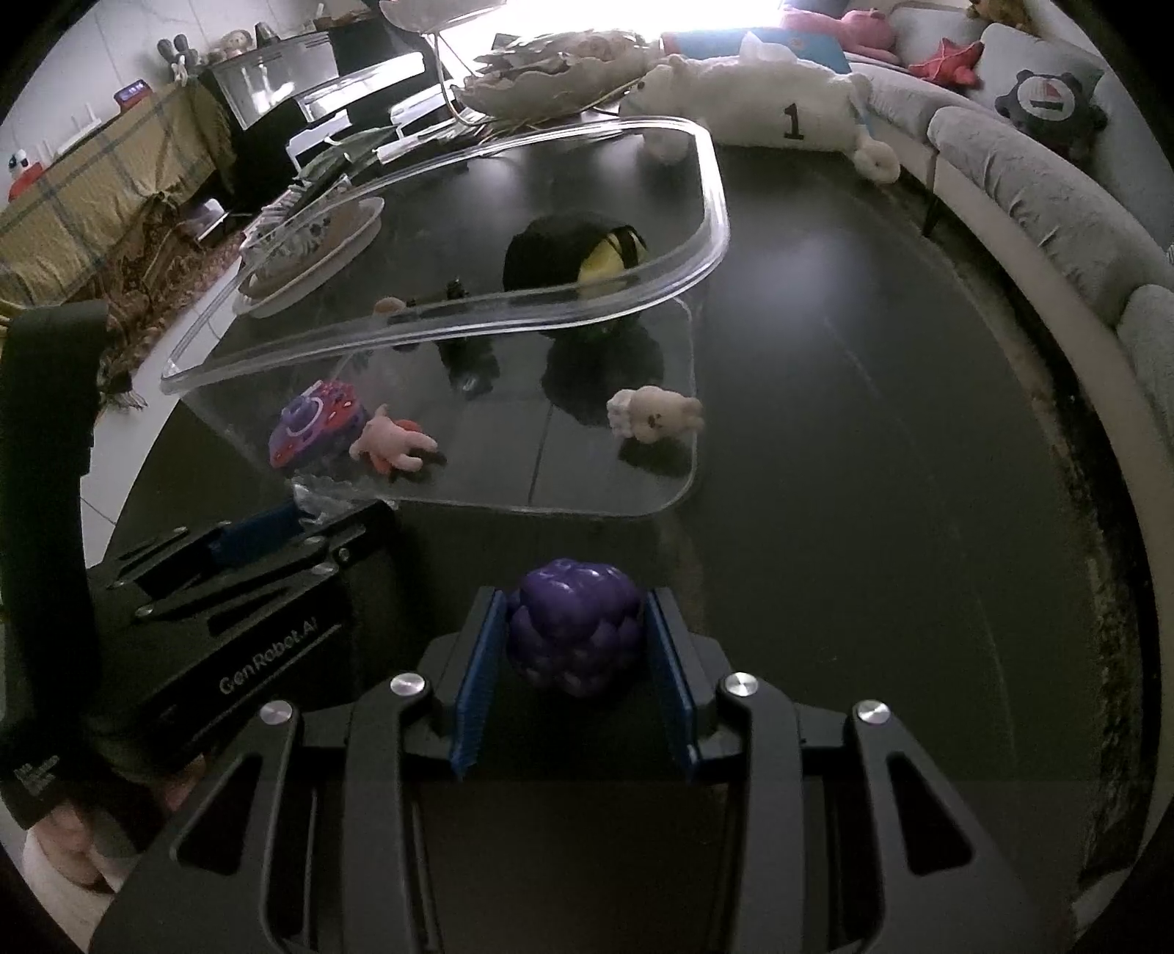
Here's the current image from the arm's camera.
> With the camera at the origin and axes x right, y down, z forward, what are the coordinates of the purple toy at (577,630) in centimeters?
(0.0, 3.6, 10.4)
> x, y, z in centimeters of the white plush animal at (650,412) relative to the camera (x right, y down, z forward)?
(2.6, -2.3, 15.5)
